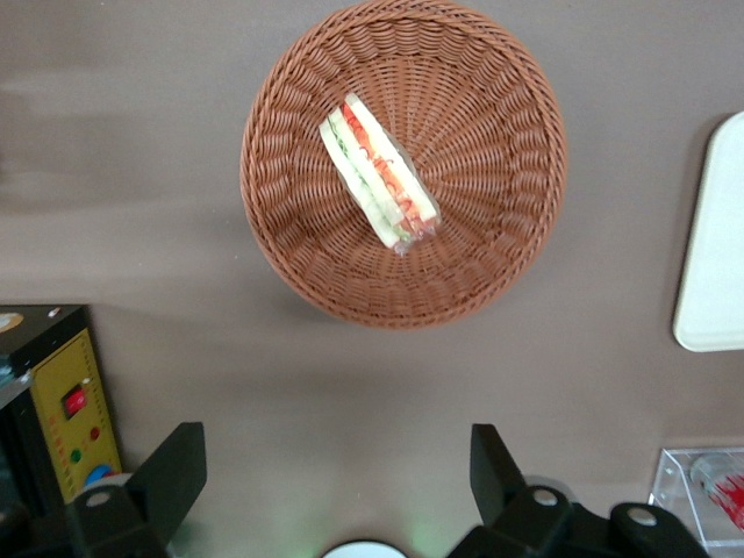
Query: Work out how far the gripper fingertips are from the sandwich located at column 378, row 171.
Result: 246 millimetres
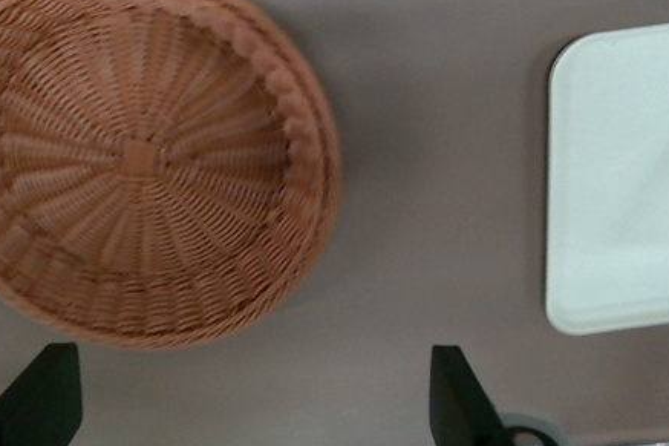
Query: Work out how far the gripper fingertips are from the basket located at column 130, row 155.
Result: 317 millimetres
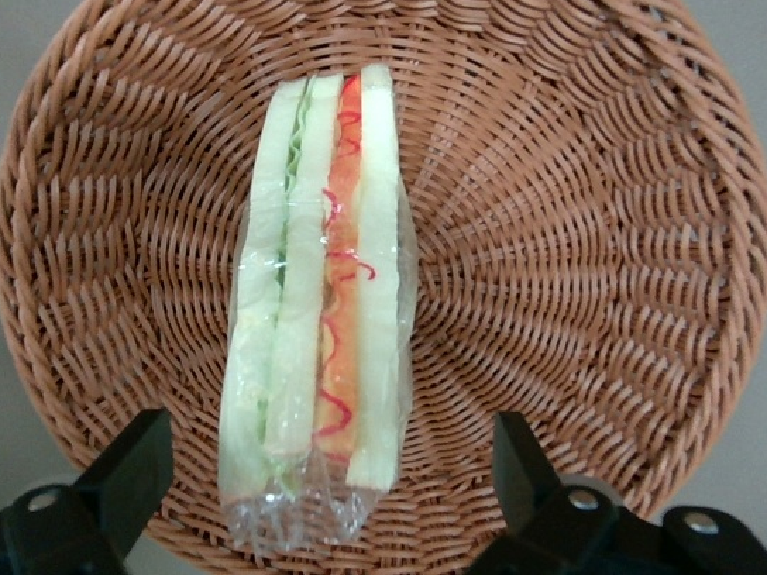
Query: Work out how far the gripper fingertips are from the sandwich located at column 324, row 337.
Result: 29 millimetres
